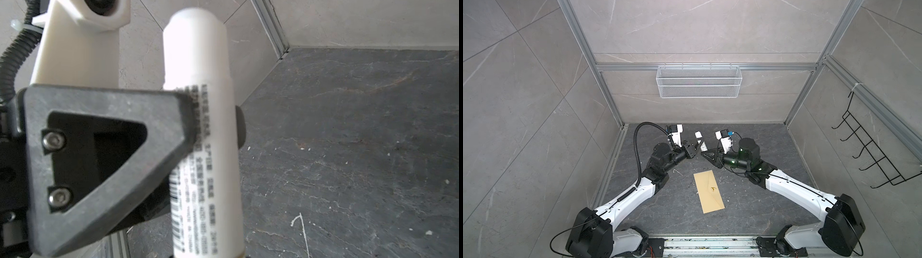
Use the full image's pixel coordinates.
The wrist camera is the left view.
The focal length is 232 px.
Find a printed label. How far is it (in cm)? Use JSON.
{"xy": [203, 160], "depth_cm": 7.1}
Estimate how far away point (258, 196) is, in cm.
44.9
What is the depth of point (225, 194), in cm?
7.2
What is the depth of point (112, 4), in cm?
13.5
